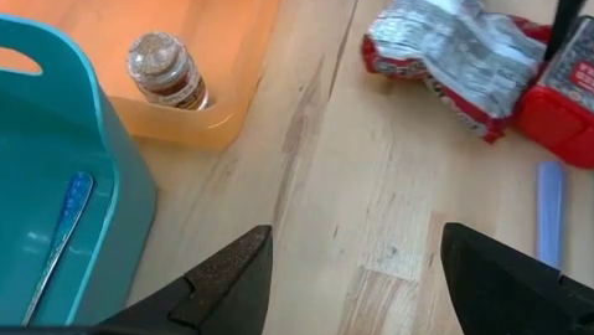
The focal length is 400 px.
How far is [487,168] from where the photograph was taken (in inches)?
10.83

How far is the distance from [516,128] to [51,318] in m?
0.336

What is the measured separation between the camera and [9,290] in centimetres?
26.1

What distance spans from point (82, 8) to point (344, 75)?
227 millimetres

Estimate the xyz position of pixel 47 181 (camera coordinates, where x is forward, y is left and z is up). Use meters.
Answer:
(0.286, 0.172, -0.010)

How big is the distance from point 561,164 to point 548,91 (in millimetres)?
62

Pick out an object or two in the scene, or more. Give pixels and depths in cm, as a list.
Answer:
- crumpled packet (454, 49): 26.7 cm
- small jar (163, 67): 25.1 cm

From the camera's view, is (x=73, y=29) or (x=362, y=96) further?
(x=73, y=29)

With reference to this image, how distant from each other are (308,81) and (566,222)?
20.7 cm

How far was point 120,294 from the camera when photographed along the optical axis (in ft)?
0.799

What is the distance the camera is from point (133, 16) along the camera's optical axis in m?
0.338

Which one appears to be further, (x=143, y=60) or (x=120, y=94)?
(x=120, y=94)

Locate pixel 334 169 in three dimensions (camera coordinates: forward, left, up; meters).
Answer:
(0.281, -0.027, -0.001)

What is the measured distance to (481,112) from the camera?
10.25 inches

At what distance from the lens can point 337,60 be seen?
313mm

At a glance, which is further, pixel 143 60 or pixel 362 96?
pixel 362 96

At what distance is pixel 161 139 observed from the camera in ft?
0.970

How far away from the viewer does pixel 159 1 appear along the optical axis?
34.3 centimetres
